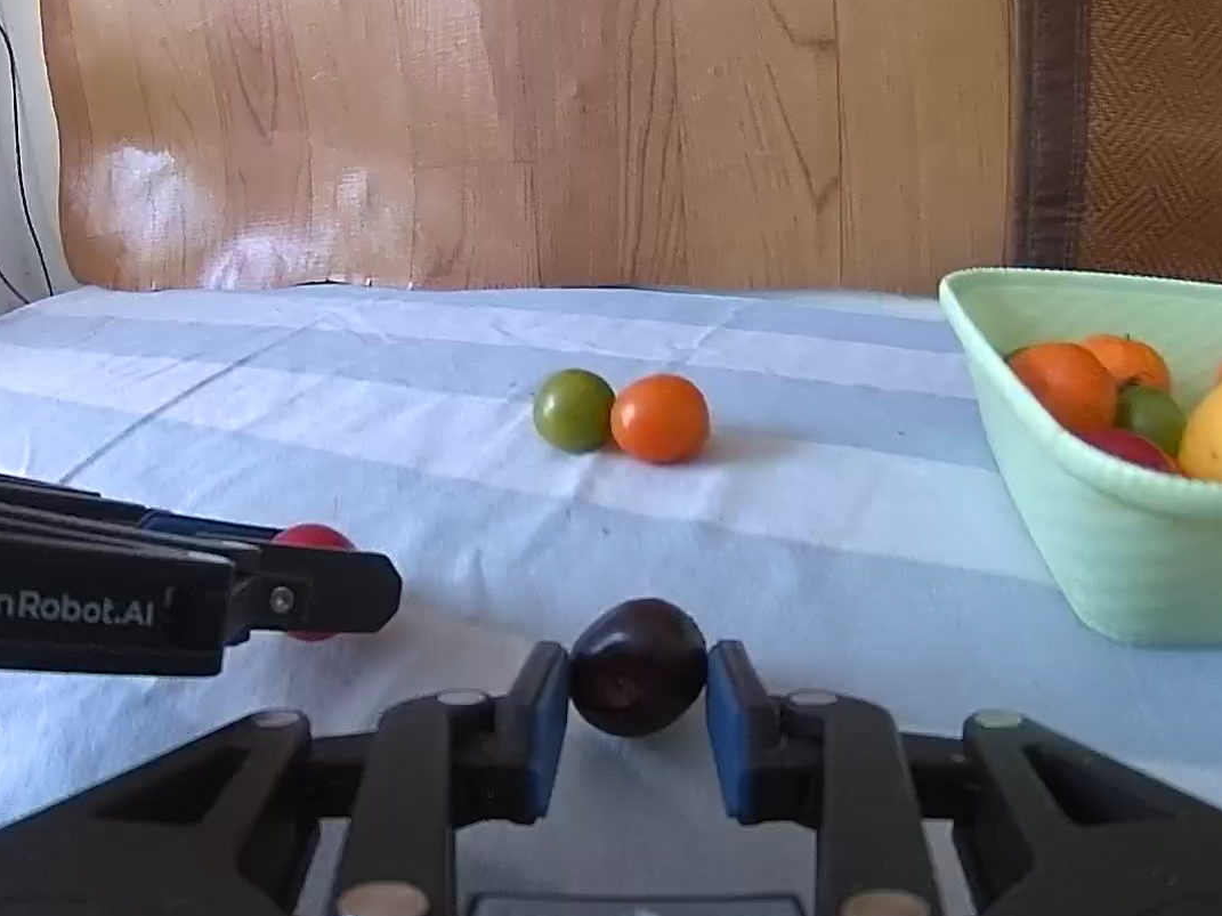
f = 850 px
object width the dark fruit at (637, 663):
1.0 in
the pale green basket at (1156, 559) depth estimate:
6.2 in
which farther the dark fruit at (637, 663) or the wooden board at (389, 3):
The wooden board
